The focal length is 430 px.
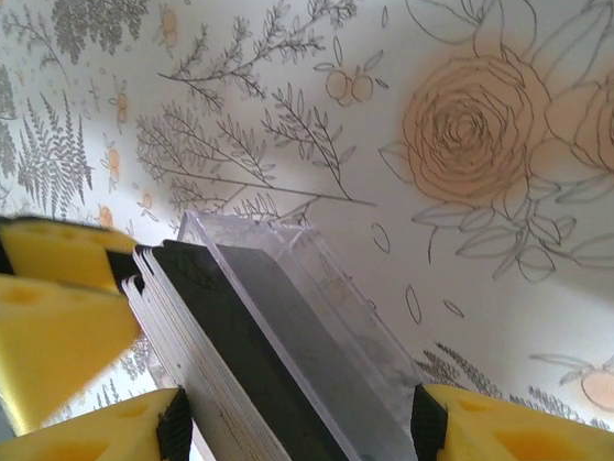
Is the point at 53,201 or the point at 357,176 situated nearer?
the point at 357,176

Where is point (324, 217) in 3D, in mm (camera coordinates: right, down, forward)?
(6, -5, 161)

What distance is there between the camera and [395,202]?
141 mm

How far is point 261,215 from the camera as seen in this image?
183mm

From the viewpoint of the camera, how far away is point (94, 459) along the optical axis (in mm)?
68

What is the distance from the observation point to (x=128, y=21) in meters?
0.23

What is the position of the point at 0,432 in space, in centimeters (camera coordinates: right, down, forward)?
(-7.8, 5.1, 10.4)

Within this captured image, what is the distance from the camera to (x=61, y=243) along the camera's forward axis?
15.4 centimetres

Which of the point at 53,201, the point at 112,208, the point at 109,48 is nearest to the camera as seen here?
the point at 109,48

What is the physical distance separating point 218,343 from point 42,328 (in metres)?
0.05

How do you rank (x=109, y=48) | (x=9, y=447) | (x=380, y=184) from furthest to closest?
(x=109, y=48)
(x=380, y=184)
(x=9, y=447)

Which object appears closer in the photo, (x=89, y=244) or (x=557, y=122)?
(x=557, y=122)

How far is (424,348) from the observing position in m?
0.14

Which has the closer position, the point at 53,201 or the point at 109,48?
the point at 109,48

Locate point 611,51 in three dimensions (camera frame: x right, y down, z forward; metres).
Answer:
(0.070, -0.041, 0.100)

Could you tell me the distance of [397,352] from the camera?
147 mm

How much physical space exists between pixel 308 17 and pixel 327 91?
0.03 metres

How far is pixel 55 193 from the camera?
331 millimetres

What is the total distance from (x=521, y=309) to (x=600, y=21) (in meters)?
0.07

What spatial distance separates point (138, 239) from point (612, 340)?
0.766 feet

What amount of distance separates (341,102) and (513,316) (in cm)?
8.7

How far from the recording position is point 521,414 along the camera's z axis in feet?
0.24
